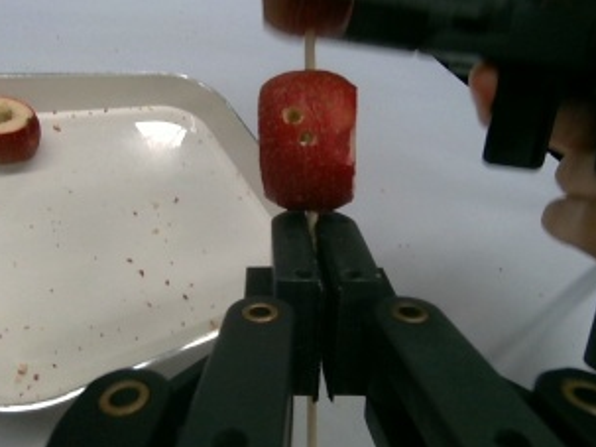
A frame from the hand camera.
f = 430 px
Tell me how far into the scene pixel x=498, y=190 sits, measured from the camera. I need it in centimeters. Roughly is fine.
34 cm

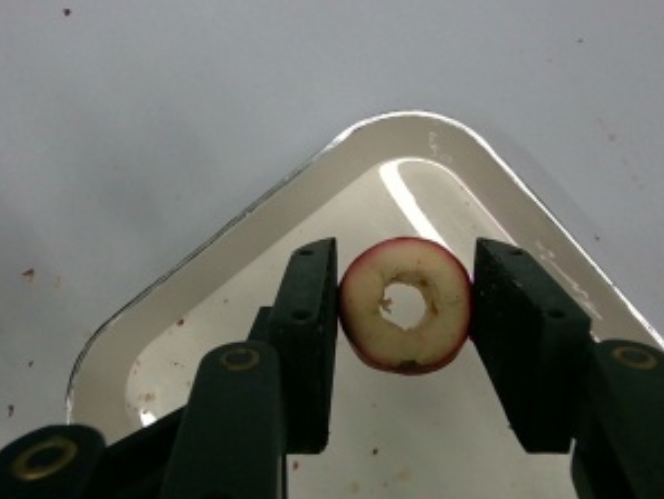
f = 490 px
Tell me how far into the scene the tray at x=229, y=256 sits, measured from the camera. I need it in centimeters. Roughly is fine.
16 cm

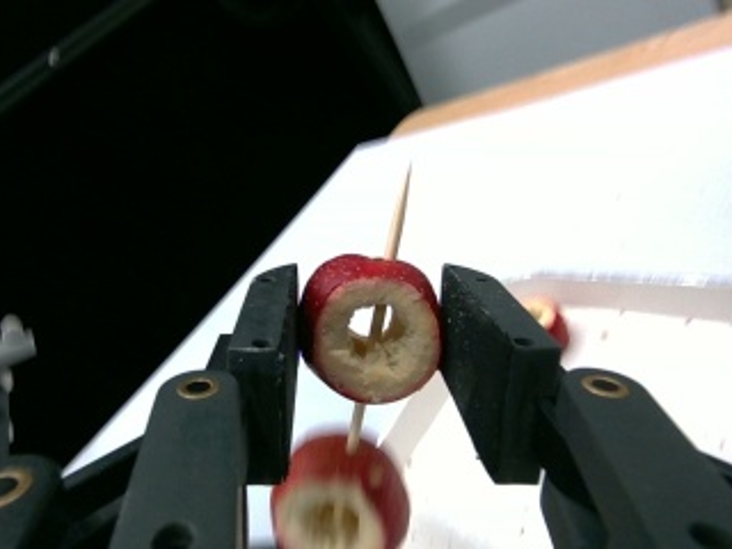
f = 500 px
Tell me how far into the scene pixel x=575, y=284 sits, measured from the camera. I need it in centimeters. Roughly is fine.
24 cm

